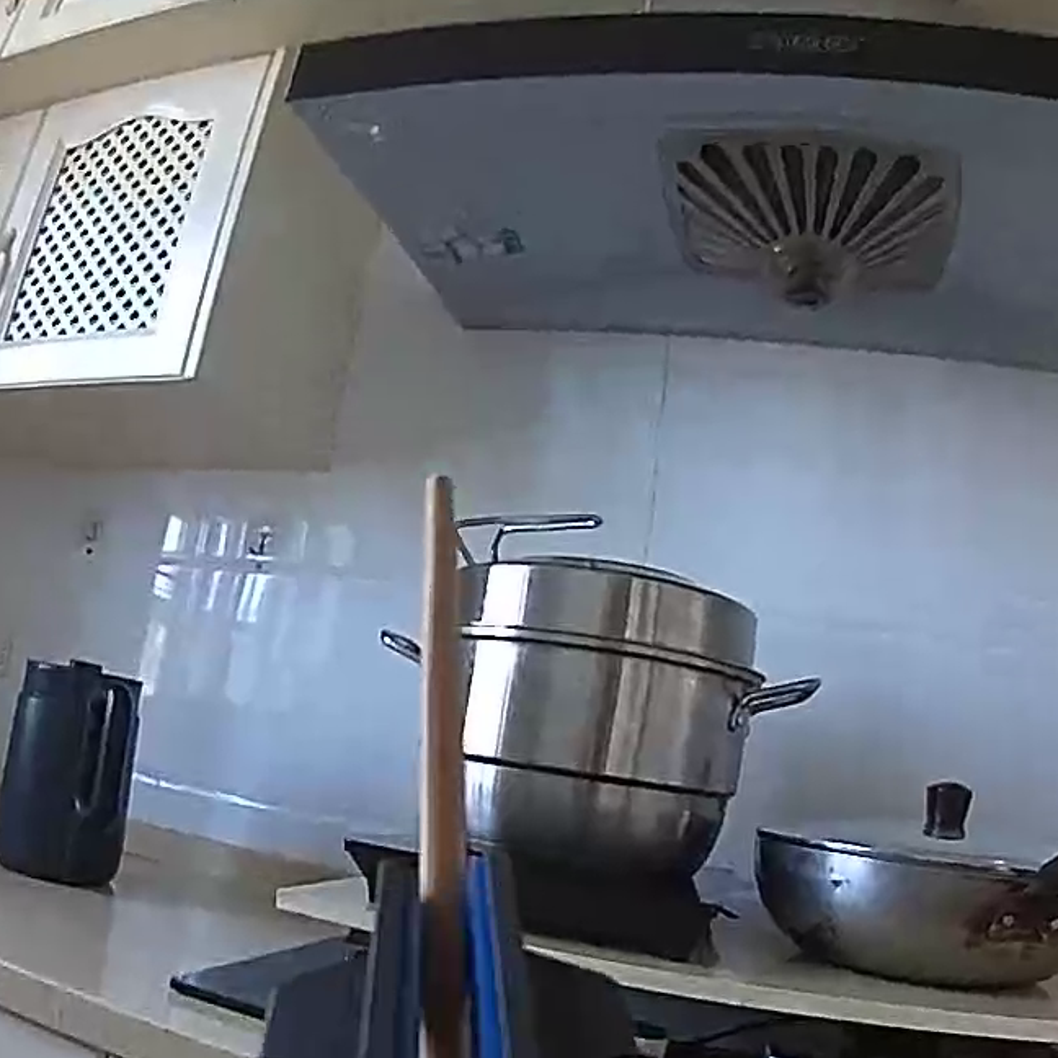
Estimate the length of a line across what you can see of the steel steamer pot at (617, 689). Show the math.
Real span ≈ 24.9 cm
Edge pixels: (640, 565), (640, 879)
Apparent span = 879 − 565 = 314 px
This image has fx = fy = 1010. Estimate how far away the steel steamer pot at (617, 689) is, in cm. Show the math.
Distance = focal length × real span ÷ apparent span = 1010 × 24.9 ÷ 314 = 80.1 cm
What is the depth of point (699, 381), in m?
1.16
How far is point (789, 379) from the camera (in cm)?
112.6
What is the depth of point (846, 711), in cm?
104.8
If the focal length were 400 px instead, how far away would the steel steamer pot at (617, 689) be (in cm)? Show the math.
Distance = focal length × real span ÷ apparent span = 400 × 24.9 ÷ 314 = 31.7 cm
